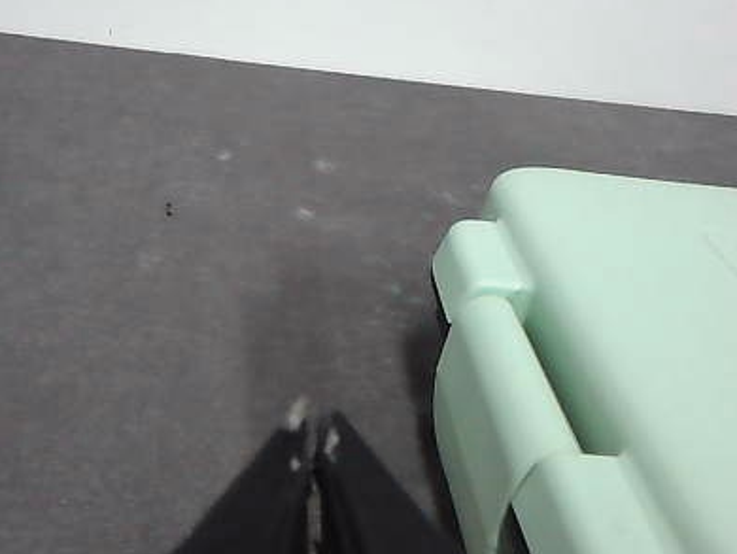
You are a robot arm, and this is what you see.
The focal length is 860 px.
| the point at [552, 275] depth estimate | 288 millimetres |
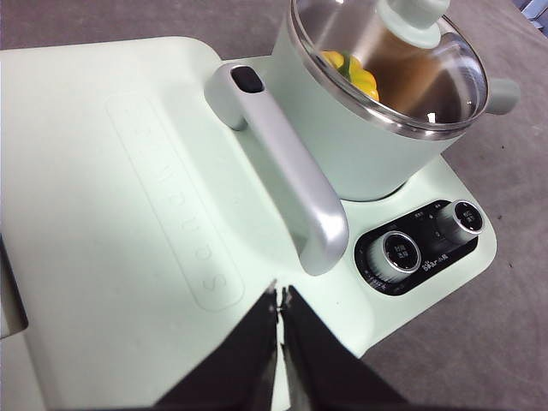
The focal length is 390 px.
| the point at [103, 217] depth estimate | 204 millimetres |
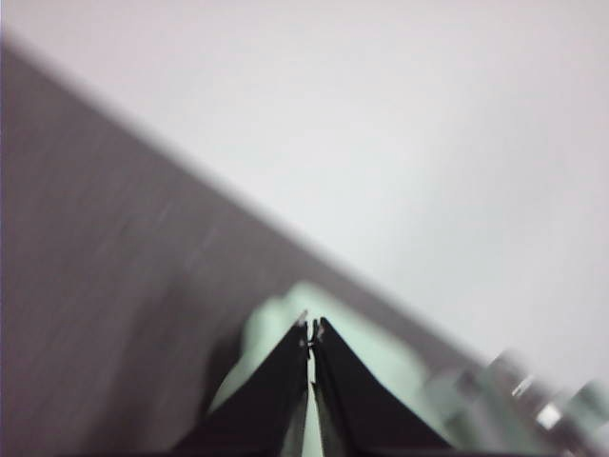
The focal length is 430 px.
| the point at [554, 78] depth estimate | 708 millimetres |
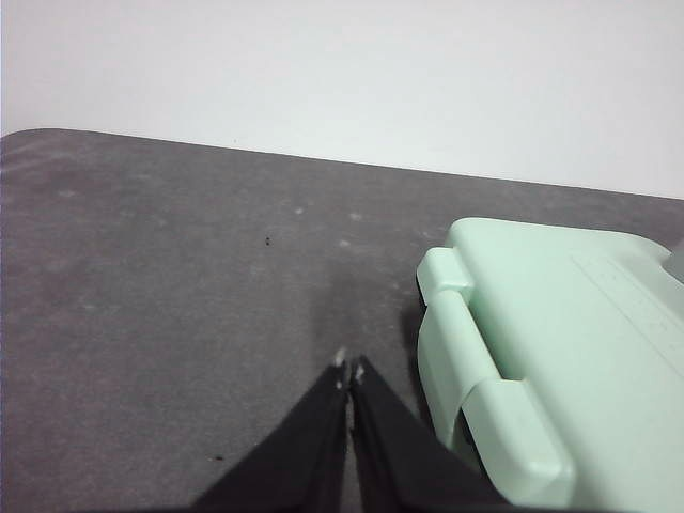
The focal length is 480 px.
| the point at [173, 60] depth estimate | 629 millimetres |
